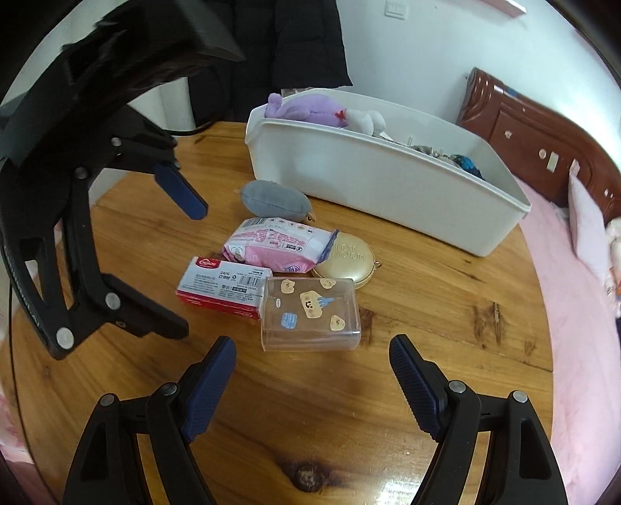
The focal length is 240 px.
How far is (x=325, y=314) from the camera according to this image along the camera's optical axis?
0.152 meters

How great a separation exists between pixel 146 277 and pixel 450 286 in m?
0.286

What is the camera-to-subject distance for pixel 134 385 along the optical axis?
0.430 feet

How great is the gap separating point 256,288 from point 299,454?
0.383 feet

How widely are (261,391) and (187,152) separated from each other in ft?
1.289

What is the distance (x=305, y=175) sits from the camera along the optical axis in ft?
0.777

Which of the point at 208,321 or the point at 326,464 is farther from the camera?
the point at 208,321

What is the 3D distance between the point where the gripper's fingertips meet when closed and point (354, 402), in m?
0.056

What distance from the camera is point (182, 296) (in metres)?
0.163

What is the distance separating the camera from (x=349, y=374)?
6.01 inches

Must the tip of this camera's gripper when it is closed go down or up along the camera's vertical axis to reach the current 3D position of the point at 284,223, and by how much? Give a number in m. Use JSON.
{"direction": "up", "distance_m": 0.077}

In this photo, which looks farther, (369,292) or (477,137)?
(477,137)

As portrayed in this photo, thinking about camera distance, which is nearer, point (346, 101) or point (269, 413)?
point (269, 413)

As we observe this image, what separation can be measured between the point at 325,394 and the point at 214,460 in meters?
0.088

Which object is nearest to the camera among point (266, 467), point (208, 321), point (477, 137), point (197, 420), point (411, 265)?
point (197, 420)

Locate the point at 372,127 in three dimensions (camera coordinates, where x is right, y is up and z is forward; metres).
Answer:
(0.066, 0.159, 0.222)

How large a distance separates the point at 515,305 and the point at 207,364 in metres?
0.288

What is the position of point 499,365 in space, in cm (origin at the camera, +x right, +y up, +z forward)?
(16.7, -8.2, 15.5)

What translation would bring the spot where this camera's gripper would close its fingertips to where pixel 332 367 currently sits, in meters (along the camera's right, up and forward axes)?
(0.013, -0.027, 0.026)

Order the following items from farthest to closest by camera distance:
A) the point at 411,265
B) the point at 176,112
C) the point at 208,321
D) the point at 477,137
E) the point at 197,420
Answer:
1. the point at 176,112
2. the point at 477,137
3. the point at 411,265
4. the point at 208,321
5. the point at 197,420

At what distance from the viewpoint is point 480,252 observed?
220 mm

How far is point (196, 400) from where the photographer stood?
66mm

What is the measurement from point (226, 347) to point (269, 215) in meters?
0.135

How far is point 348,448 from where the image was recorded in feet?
0.402

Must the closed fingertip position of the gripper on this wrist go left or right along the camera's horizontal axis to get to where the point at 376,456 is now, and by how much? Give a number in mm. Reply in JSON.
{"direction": "right", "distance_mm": 41}

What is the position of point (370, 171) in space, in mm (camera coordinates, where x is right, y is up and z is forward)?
(54, 96, 205)

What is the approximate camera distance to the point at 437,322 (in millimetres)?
179
